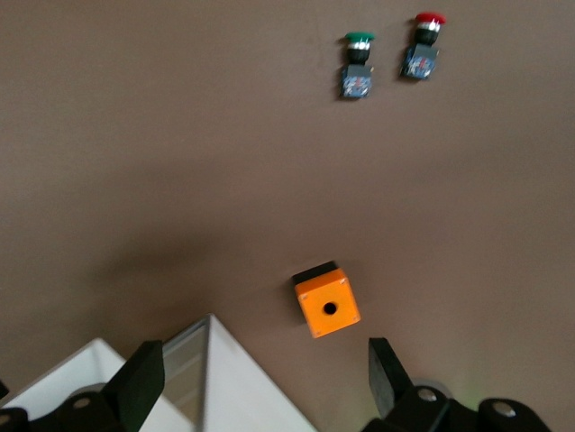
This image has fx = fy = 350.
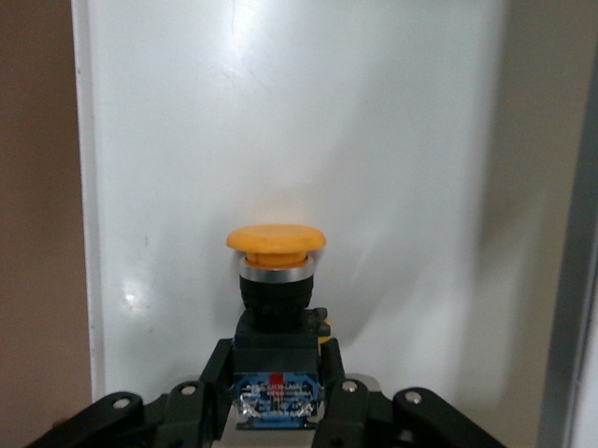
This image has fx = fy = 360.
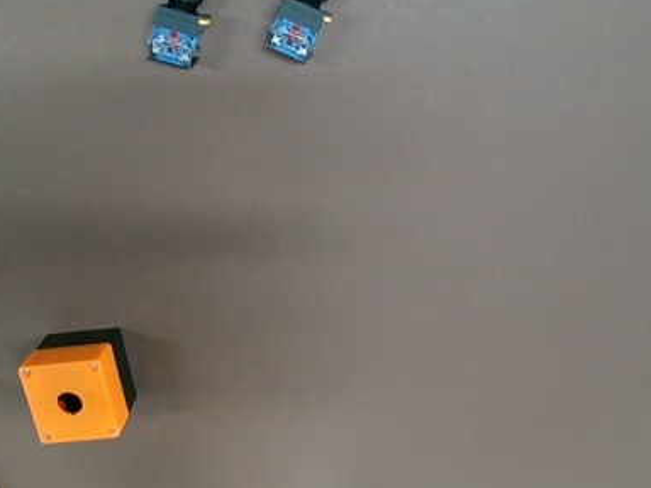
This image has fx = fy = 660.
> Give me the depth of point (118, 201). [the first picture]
Point (118, 201) sits about 484 mm away.
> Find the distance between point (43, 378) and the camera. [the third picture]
Depth: 549 mm.
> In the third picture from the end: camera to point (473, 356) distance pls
That's 646 mm.
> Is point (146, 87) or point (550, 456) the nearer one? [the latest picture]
Closer: point (146, 87)
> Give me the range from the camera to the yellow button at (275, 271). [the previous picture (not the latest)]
That's 140 mm.
